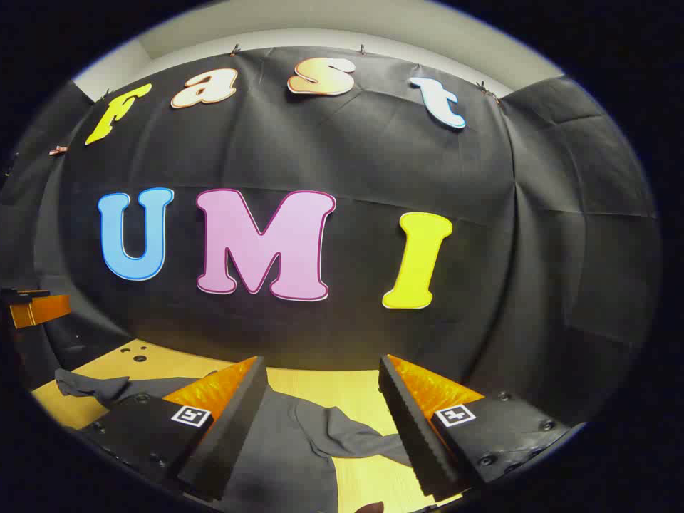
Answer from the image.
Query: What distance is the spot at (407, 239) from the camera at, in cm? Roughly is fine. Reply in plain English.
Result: In this image, the depth of the spot at (407, 239) is roughly 58 cm.
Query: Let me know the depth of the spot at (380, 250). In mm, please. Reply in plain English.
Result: The estimated depth of the spot at (380, 250) from the camera is 580 mm.
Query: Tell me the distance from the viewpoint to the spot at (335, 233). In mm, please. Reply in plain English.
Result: Along the camera's viewing axis, the spot at (335, 233) is 554 mm out.
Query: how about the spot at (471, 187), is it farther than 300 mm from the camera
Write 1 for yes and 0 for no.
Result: 1
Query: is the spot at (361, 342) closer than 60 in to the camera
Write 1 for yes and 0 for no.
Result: 1
